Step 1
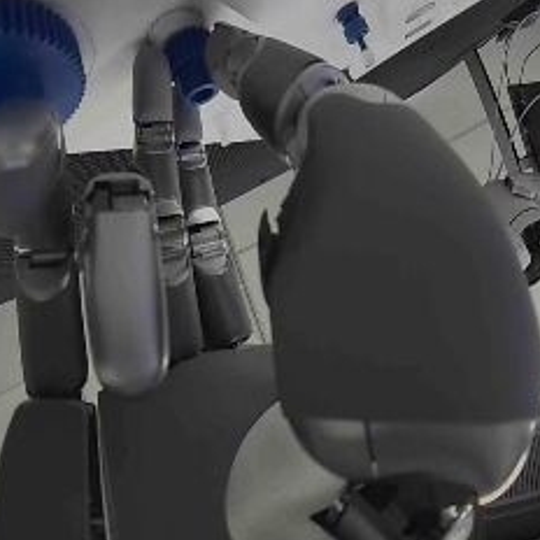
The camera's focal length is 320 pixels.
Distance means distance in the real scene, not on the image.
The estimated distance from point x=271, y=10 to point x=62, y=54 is 8.8 centimeters.
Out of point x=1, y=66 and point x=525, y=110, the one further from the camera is point x=525, y=110.
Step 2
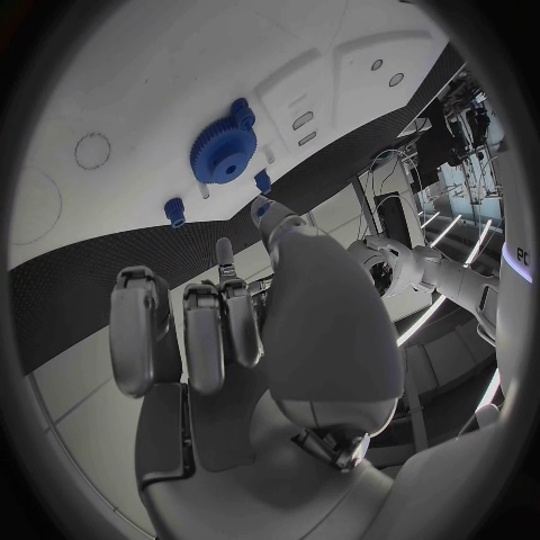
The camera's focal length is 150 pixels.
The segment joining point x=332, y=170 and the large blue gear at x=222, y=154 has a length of 43.6 centimeters.
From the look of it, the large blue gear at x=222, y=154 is 11.2 centimeters from the camera.
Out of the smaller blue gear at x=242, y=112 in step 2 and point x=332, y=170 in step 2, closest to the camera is the smaller blue gear at x=242, y=112 in step 2.
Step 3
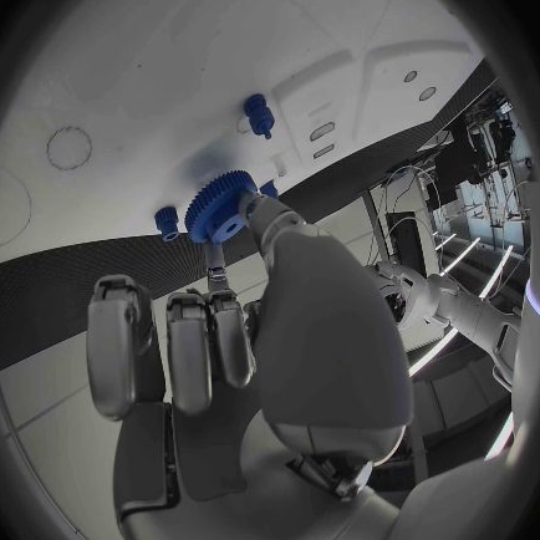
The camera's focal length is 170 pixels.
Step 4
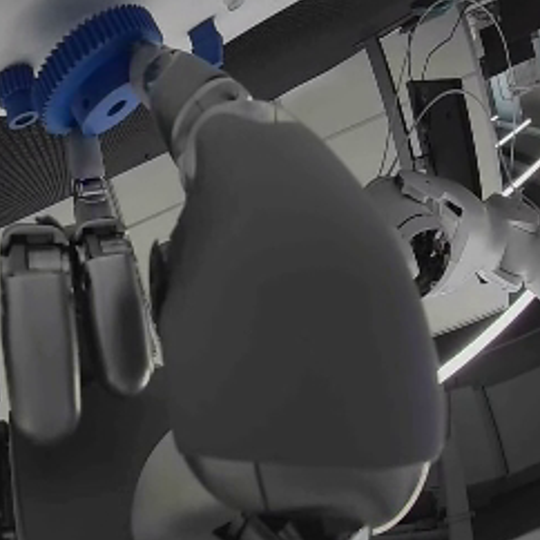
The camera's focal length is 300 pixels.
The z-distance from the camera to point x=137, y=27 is 9.7 centimeters.
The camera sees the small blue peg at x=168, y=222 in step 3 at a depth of 14.1 centimeters.
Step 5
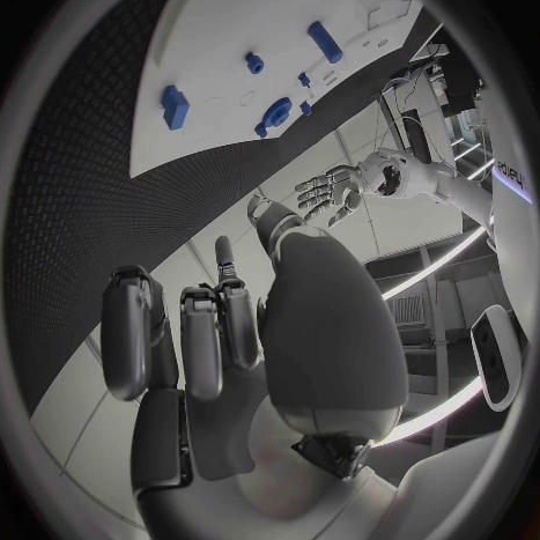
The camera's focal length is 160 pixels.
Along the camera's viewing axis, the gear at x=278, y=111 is 22.5 centimeters out.
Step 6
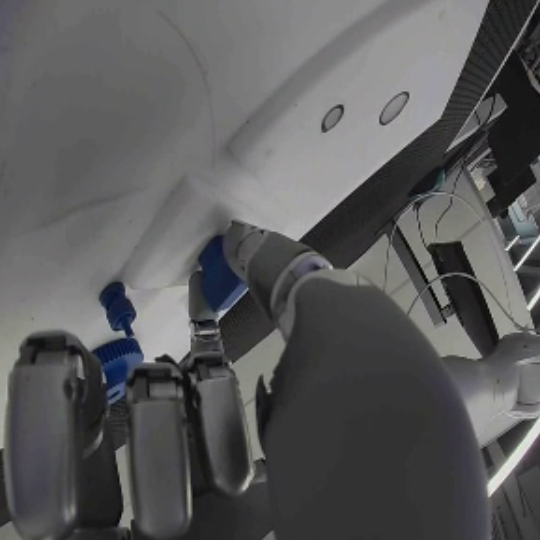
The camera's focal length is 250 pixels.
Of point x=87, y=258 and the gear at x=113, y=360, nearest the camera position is point x=87, y=258.
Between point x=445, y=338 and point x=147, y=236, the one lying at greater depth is point x=445, y=338.
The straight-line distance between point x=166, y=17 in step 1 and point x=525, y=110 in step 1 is 102.9 centimeters.
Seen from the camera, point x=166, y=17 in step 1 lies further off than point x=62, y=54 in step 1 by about 2.4 centimeters.
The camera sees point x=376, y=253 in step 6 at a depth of 144.1 centimeters.
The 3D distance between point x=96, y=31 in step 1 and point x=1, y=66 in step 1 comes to 3.5 centimeters.
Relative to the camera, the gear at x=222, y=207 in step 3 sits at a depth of 12.2 centimeters.
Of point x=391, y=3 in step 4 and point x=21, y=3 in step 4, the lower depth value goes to point x=21, y=3 in step 4.
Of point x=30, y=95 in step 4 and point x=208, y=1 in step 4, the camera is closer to point x=30, y=95 in step 4.
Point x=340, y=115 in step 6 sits 11.4 centimeters from the camera.
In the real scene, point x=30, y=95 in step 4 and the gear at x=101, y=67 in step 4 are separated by 4.5 centimeters, point to point.
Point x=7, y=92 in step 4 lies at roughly 9.3 centimeters from the camera.
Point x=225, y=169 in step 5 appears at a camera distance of 37.2 centimeters.
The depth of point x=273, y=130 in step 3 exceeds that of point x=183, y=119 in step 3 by 4.6 centimeters.
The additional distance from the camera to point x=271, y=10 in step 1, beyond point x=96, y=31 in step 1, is 3.6 centimeters.
